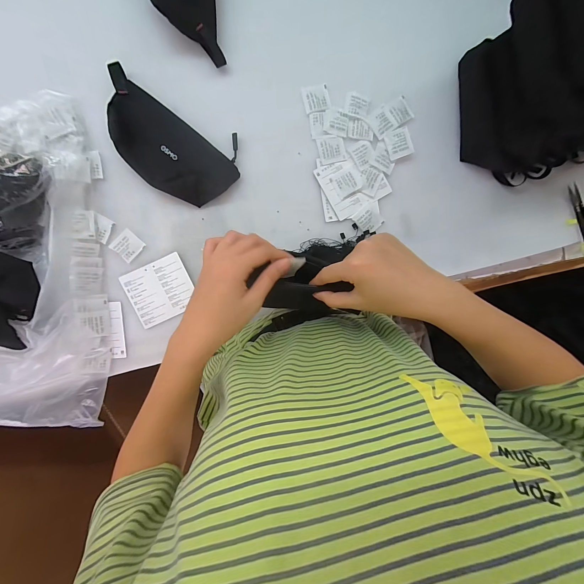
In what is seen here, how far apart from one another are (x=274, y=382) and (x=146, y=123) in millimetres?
401

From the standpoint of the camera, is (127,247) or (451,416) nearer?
(451,416)

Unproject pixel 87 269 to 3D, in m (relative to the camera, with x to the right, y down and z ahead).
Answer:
(-0.301, -0.034, 0.397)

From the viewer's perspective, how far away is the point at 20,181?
34.2cm

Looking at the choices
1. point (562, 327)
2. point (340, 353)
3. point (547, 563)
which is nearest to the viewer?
point (547, 563)

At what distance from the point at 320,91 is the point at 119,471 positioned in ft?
1.874

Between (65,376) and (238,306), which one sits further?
(65,376)

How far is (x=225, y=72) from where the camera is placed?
0.404 meters

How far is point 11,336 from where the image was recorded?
0.363 m

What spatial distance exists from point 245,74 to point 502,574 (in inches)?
22.37

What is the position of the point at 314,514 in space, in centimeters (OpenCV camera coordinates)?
(1.4, 13.2, 16.0)

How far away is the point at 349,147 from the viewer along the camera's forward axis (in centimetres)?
42.4

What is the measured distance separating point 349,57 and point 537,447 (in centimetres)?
52.6

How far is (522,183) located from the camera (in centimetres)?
42.8

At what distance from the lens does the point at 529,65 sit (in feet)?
1.095

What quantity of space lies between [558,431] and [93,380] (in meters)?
0.557

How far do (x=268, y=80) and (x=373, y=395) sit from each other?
0.462 m

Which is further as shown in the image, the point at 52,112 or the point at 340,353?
the point at 52,112

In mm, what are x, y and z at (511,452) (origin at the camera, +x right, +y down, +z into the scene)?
(140, 103, 173)

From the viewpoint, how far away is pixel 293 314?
394 mm

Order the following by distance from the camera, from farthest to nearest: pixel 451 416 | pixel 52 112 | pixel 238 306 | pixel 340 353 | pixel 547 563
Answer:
1. pixel 52 112
2. pixel 340 353
3. pixel 238 306
4. pixel 451 416
5. pixel 547 563

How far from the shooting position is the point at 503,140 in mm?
401

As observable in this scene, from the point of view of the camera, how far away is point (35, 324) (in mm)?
344
